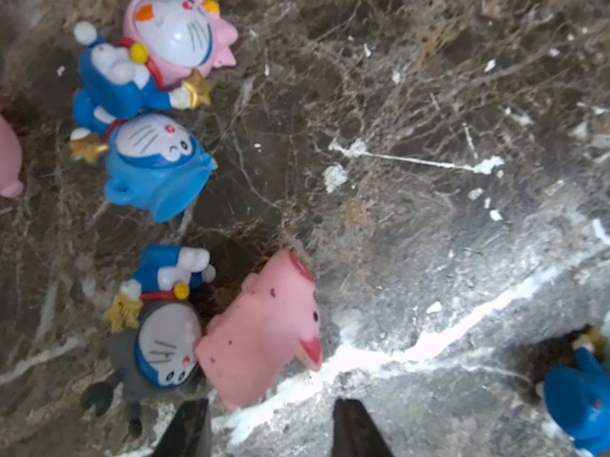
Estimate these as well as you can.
Suppose the grey-hatted figurine at pixel (x=163, y=343) gets nudged to the left in the picture; would it end up more centred?
=> no
Which side, right or left, should the arm veer to deliberately nudge the grey-hatted figurine at pixel (x=163, y=343)?
=> left
